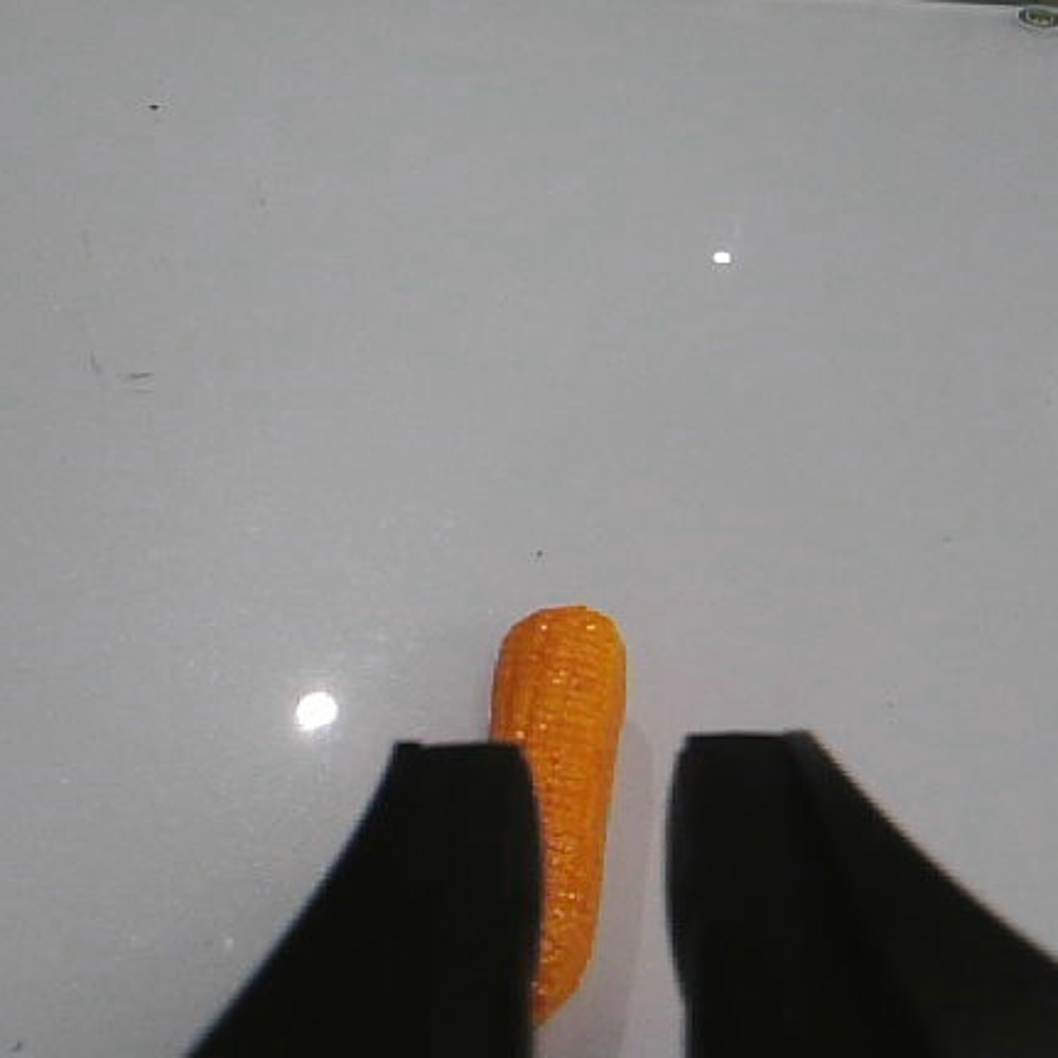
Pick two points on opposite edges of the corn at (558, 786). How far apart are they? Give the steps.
Real span ≈ 12.2 cm
Edge pixels: (558, 610), (558, 1007)
Span in pixels = 1007 - 610 = 397 px
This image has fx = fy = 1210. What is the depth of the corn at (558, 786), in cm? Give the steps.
Depth = focal length · real span / span in pixels = 1210 · 12.2 / 397 = 37.2 cm
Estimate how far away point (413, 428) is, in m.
0.515
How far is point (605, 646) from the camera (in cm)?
39.5
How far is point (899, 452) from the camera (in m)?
0.515
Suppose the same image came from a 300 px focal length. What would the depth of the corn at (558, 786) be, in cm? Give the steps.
Depth = focal length · real span / span in pixels = 300 · 12.2 / 397 = 9.2 cm
